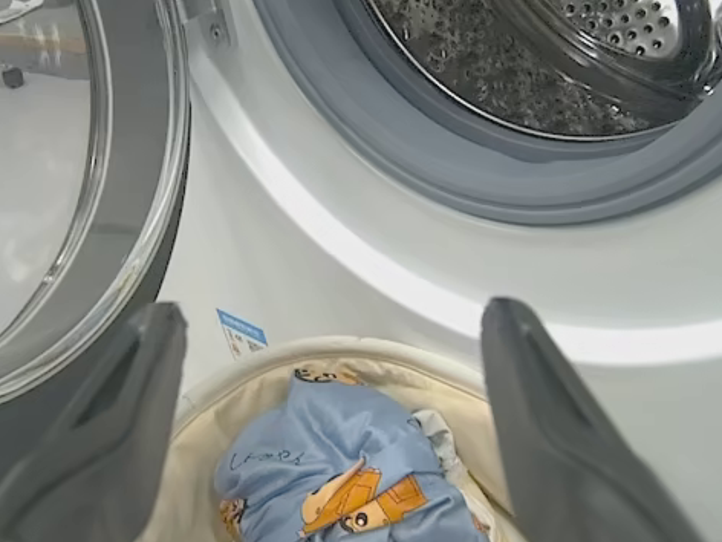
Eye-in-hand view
**Give the depth of the clothes at (337,538) relative to the camera. Round it.**
0.41 metres

**If I'm looking through this camera, how far away is the point at (299,325)? Round it.**
0.62 metres

**In this picture, how far from the camera is the point at (693,359)? Round it.**
0.38 metres

**What depth would a depth sensor at the camera report for the point at (687,29)? Round it.**
0.65 metres

**Is the point at (635,414) less than 0.5 metres from the camera? Answer yes or no.**
yes

**What's the distance from my viewpoint to the point at (247,527)? Round it.**
0.46 metres

**What's the range from the camera to the point at (692,126)? Round it.**
0.33 metres

